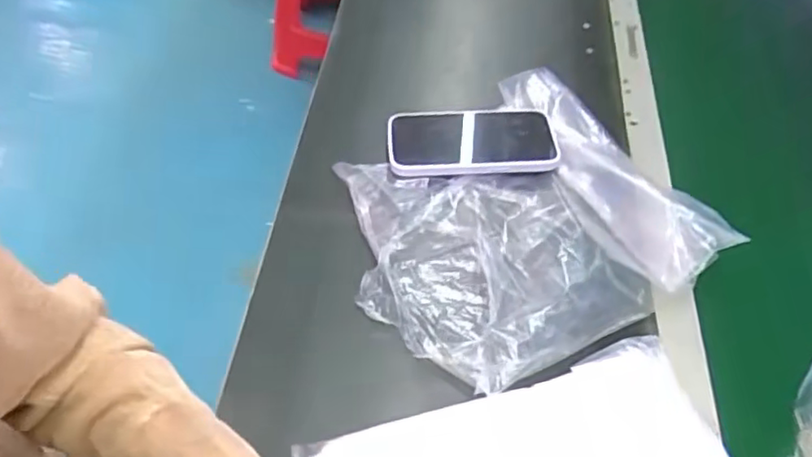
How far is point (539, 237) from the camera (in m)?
0.479
